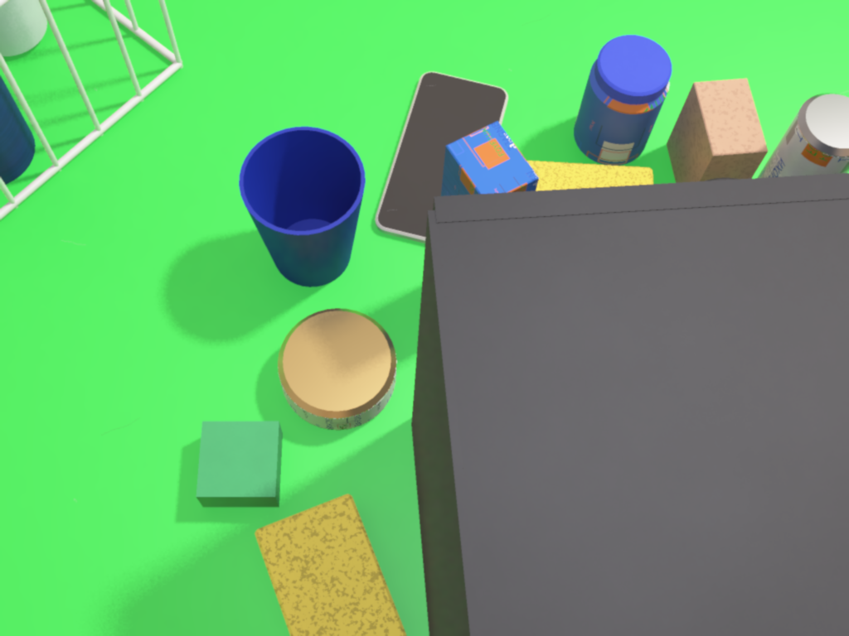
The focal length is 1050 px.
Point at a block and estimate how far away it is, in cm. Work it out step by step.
Location: (240, 464)
Edge pixels: (238, 506), (240, 421)
Span in pixels = √((240 − 238)² + (506 − 421)²) = 85 px
Actual span ≈ 5.8 cm
Depth = focal length × actual span ÷ span in pixels = 1050 × 5.8 ÷ 85 = 71.6 cm
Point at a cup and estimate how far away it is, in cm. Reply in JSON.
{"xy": [304, 199], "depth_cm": 80.4}
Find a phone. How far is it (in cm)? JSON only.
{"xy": [424, 143], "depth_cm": 85.4}
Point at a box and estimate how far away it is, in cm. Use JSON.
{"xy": [717, 133], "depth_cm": 77.5}
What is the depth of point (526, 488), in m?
0.43
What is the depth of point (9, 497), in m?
0.73
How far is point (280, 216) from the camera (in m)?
0.81
